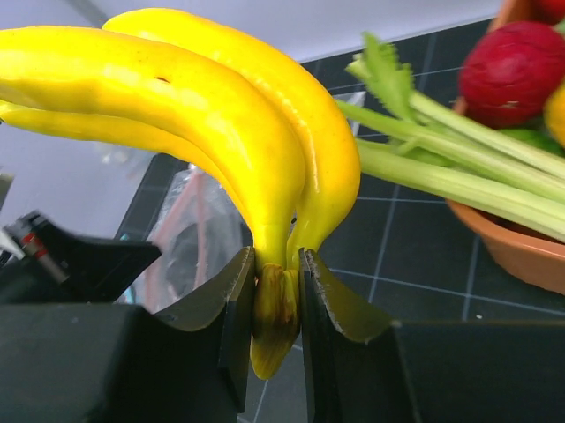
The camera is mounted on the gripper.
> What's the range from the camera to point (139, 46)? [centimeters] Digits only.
13.5
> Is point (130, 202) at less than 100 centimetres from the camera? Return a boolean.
True
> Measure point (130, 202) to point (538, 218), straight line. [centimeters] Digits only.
82.5
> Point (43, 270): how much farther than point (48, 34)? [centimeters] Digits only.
14.0
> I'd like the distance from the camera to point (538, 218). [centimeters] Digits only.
20.1
